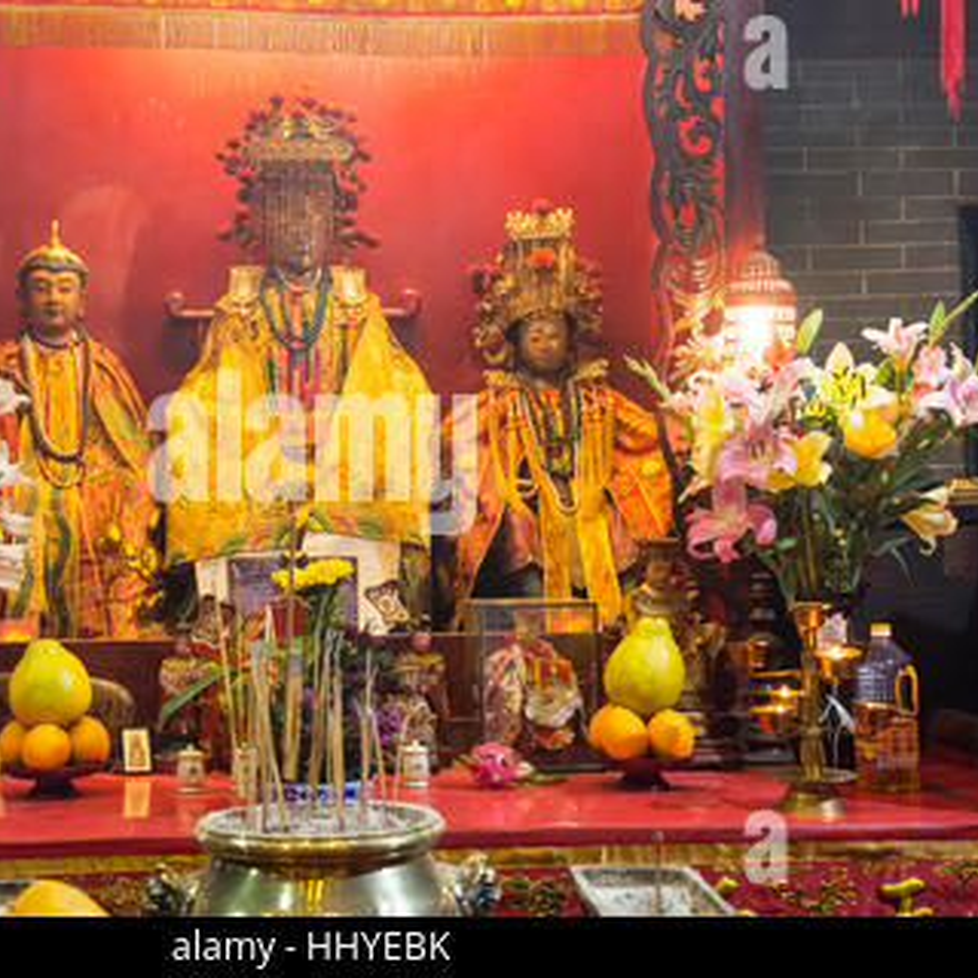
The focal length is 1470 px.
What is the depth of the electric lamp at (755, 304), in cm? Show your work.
Opposite edges: (760, 247), (760, 359)
True size ≈ 28.4 cm
Size in pixels = 359 - 247 = 112 px
Distance = focal length × true size / size in pixels = 1470 × 28.4 / 112 = 372.8 cm
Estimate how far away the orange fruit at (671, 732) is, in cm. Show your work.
Opposite edges: (671, 709), (671, 761)
True size ≈ 10.6 cm
Size in pixels = 761 - 709 = 52 px
Distance = focal length × true size / size in pixels = 1470 × 10.6 / 52 = 299.7 cm
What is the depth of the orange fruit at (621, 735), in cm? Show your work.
Opposite edges: (587, 733), (648, 733)
True size ≈ 12.5 cm
Size in pixels = 648 - 587 = 61 px
Distance = focal length × true size / size in pixels = 1470 × 12.5 / 61 = 301.2 cm
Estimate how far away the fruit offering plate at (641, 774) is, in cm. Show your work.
Opposite edges: (611, 769), (672, 769)
True size ≈ 12.7 cm
Size in pixels = 672 - 611 = 61 px
Distance = focal length × true size / size in pixels = 1470 × 12.7 / 61 = 306.0 cm
